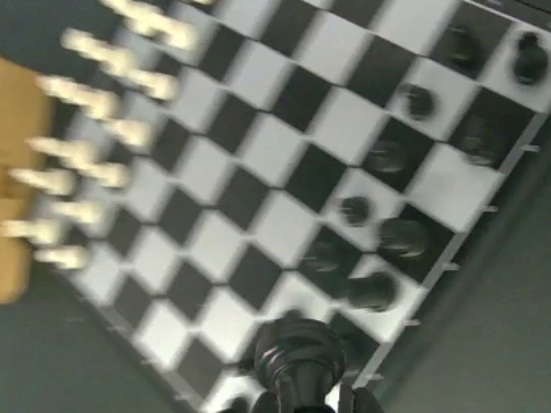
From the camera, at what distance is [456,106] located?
0.243m

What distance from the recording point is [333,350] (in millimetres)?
108

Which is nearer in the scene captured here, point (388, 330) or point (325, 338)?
point (325, 338)

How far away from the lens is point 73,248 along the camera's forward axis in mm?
346

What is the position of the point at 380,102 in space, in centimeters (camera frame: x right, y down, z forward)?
(5.3, -5.2, 26.1)

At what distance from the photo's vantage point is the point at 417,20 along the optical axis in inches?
10.16

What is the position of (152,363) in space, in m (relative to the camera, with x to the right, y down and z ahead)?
(-0.073, 0.094, 0.308)

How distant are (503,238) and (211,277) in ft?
0.515

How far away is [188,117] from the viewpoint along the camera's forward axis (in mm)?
319

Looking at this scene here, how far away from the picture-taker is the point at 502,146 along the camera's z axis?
230 millimetres

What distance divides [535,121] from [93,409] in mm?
319

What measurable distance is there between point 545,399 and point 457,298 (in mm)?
59

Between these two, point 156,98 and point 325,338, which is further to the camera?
point 156,98

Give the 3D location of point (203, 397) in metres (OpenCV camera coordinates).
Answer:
(-0.041, 0.108, 0.289)

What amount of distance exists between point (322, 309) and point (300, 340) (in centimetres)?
15.6

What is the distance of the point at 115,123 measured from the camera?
34.0cm

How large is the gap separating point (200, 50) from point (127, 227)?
0.385 ft

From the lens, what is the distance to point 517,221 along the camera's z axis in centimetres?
23.5

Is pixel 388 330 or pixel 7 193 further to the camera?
pixel 7 193

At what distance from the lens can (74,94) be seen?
0.329 meters

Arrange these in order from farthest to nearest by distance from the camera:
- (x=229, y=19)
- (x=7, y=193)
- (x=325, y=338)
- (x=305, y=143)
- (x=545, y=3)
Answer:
(x=7, y=193), (x=229, y=19), (x=305, y=143), (x=545, y=3), (x=325, y=338)

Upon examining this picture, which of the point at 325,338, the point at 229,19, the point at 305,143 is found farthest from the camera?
the point at 229,19

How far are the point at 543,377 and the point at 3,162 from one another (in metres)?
0.369
